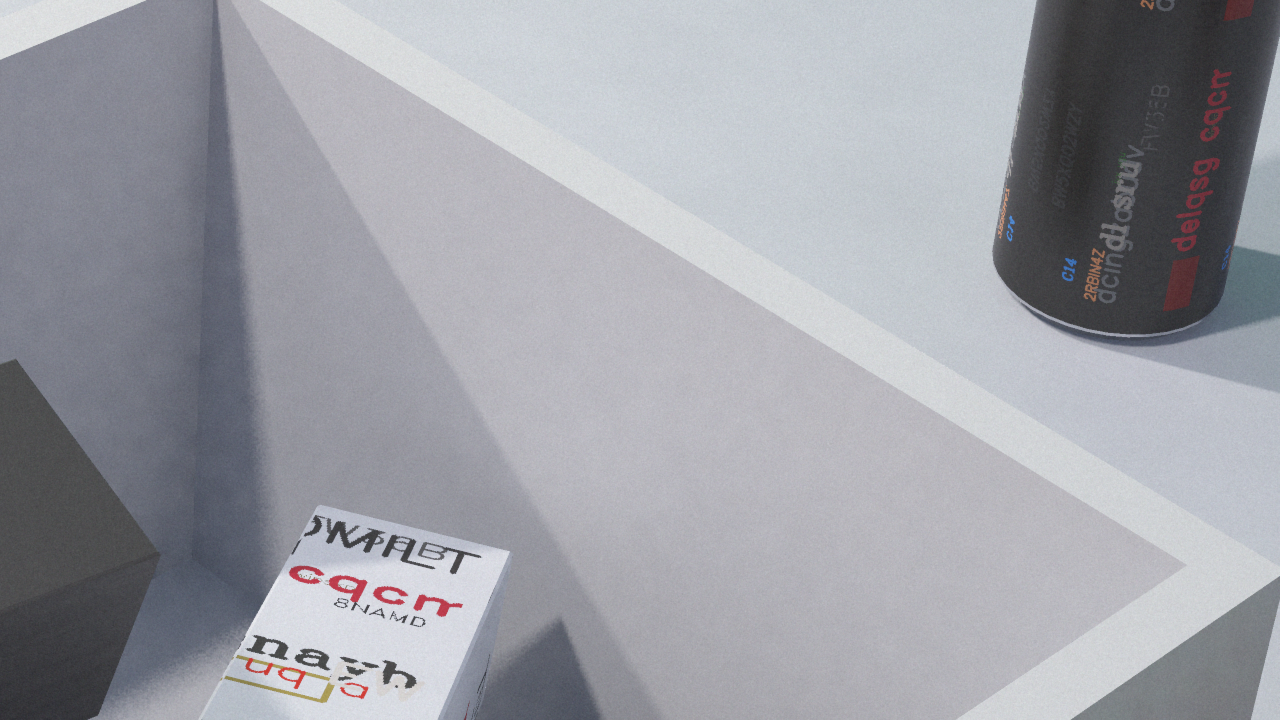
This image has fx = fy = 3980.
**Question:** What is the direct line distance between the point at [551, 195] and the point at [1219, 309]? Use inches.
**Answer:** Close to 13.4 inches.

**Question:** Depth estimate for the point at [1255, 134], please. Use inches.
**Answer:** Close to 42.6 inches.

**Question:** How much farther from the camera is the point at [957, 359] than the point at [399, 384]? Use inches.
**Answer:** 7.6 inches farther.

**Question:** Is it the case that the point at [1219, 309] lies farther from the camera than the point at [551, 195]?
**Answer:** yes

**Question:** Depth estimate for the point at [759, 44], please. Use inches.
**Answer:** Roughly 47.9 inches from the viewpoint.

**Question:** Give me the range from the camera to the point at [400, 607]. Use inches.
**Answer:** 32.8 inches from the camera.

